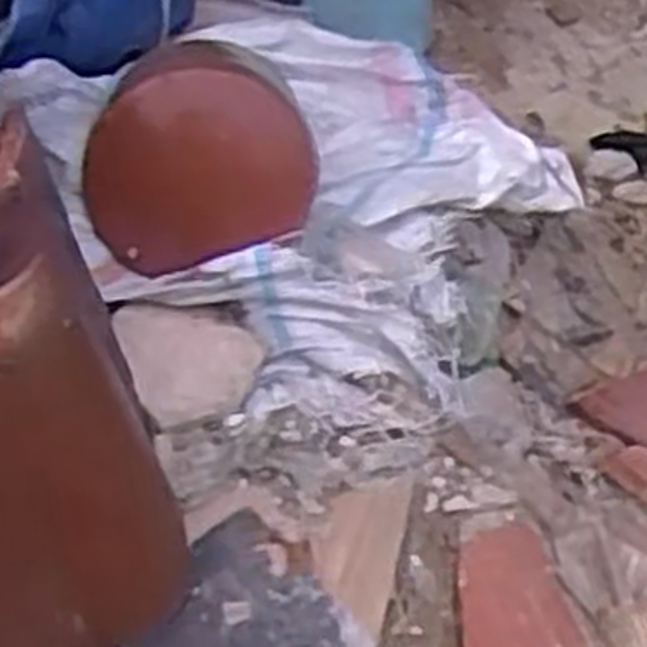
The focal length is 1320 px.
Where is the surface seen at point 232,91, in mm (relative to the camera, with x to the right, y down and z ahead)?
(-78, -197, 1113)

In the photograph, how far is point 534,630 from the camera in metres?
1.02

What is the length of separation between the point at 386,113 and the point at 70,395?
1.759 ft

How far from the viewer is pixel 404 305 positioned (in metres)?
1.15

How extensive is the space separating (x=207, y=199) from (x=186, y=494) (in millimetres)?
259

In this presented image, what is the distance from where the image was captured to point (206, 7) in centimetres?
152.2

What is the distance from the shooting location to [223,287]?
110.6 centimetres

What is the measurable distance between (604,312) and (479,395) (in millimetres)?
232

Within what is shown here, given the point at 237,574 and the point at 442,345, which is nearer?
the point at 237,574

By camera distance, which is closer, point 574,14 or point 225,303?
point 225,303

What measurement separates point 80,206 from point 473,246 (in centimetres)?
37.7

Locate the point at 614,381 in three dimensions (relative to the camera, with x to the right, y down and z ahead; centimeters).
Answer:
(27.5, 5.5, 125.2)

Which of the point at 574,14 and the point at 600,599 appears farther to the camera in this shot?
the point at 574,14

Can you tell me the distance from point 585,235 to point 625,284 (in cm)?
6.5

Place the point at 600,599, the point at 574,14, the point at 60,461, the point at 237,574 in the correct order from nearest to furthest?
the point at 60,461 → the point at 237,574 → the point at 600,599 → the point at 574,14

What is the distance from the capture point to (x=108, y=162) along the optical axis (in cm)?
110.9

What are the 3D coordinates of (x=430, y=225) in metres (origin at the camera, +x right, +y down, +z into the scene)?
(0.099, -0.091, 1.216)

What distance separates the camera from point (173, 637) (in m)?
0.93

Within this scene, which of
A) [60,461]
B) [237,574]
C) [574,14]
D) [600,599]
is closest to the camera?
[60,461]

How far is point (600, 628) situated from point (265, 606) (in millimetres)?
281

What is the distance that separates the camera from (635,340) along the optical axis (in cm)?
133.0

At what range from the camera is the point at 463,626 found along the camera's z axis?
1.02 metres

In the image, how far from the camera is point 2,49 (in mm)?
1240
